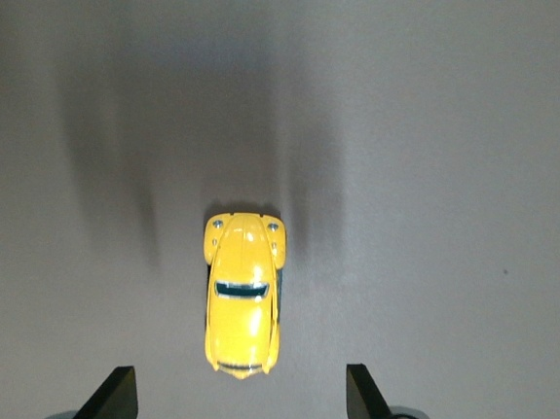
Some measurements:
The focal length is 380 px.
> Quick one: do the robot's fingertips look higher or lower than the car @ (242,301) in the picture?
lower
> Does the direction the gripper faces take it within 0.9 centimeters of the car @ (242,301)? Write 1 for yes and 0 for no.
0
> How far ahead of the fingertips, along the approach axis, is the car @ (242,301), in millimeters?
34 millimeters
